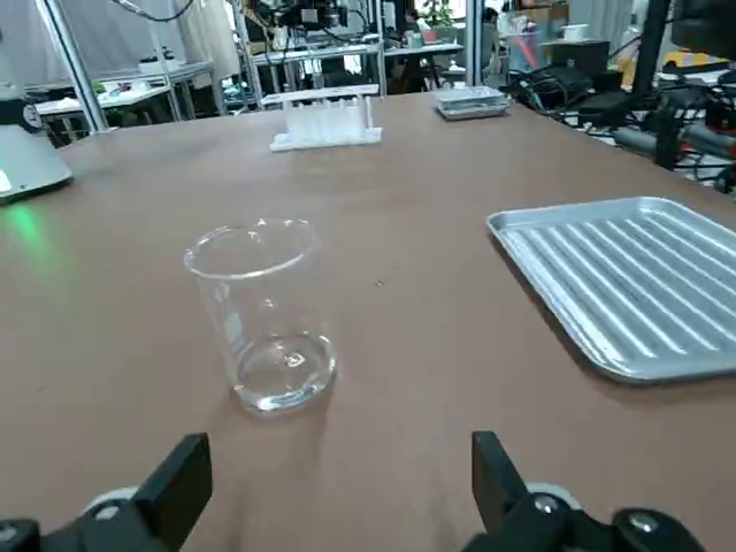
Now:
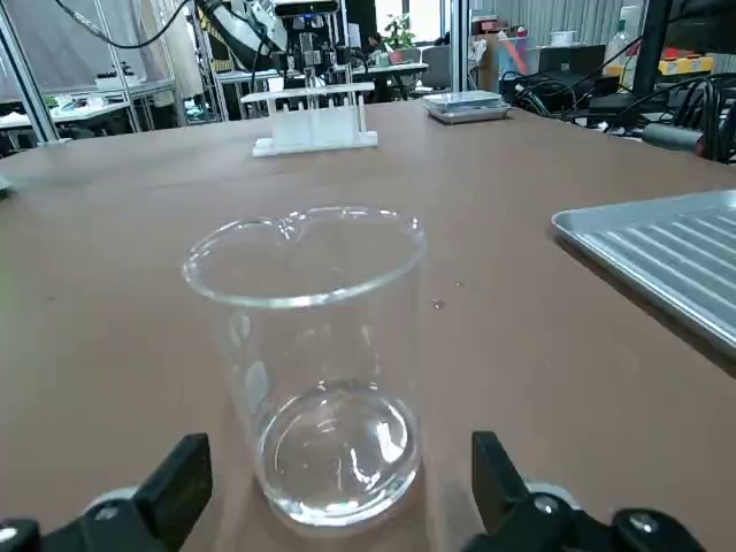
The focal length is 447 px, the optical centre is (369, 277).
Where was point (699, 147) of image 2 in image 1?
[655, 153]
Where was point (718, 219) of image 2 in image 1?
[626, 222]
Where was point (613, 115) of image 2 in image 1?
[599, 115]
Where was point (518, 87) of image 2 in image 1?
[522, 83]
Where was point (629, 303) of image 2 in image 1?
[517, 286]
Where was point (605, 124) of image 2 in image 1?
[589, 124]
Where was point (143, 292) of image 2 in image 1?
[172, 267]
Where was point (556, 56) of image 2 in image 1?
[563, 52]
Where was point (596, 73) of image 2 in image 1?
[598, 69]
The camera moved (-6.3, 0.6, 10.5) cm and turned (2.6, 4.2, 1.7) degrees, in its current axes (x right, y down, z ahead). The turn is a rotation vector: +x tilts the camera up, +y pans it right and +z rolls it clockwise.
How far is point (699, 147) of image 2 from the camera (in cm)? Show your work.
Match in image 1: (655, 153)
Lens distortion: small
Corrected for the turn = (655, 153) rotated by (-2.6, -4.2, -1.7) degrees = (605, 172)
Disparity in x = 605 − 699 = -94 px
Pixels from centre = 605 − 369 = 236 px
Depth = (focal length × move right − pixels from centre × move ahead) / disparity = (447 × (-6.3) − 236 × 10.5) / (-94) = (-2816.1 − 2478) / (-94) = -5294.1 / (-94) = 56.3 cm
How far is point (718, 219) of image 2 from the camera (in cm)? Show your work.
Match in image 1: (626, 222)
Lens distortion: small
Corrected for the turn = (626, 222) rotated by (-2.6, -4.2, -1.7) degrees = (582, 237)
Disparity in x = 582 − 718 = -136 px
Pixels from centre = 582 − 369 = 213 px
Depth = (focal length × move right − pixels from centre × move ahead) / disparity = (447 × (-6.3) − 213 × 10.5) / (-136) = (-2816.1 − 2236.5) / (-136) = -5052.6 / (-136) = 37.2 cm
